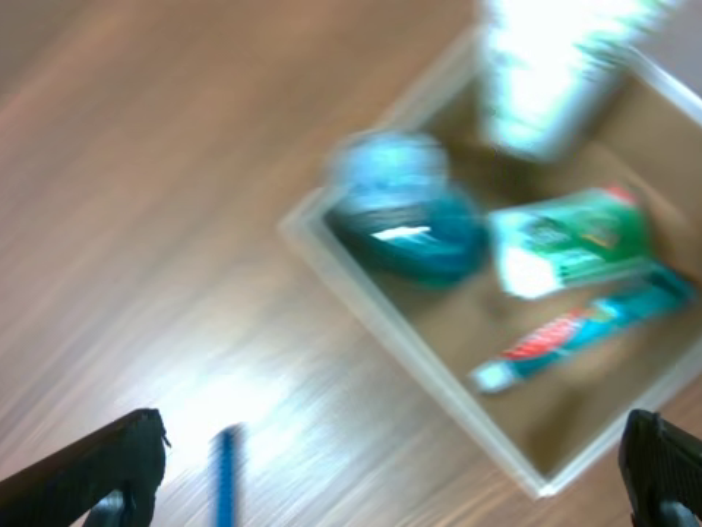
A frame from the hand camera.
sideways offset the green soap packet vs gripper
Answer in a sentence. The side offset from the fingertips to the green soap packet works out to 114 millimetres right.
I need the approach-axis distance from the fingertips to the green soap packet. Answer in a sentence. The green soap packet lies ahead of the gripper tips, along the gripper axis, by 210 millimetres.
